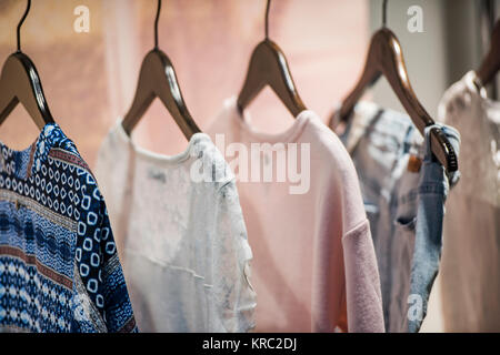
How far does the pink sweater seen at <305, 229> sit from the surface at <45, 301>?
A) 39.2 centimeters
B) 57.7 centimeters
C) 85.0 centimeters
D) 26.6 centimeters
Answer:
A
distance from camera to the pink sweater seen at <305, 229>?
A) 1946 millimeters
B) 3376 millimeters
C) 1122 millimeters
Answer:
C
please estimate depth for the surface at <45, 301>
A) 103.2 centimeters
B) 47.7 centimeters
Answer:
A
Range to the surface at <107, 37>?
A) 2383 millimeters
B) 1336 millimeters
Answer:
B
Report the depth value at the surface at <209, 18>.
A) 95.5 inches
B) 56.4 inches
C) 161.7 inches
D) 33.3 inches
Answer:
B
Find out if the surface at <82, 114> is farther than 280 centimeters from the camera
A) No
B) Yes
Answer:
A
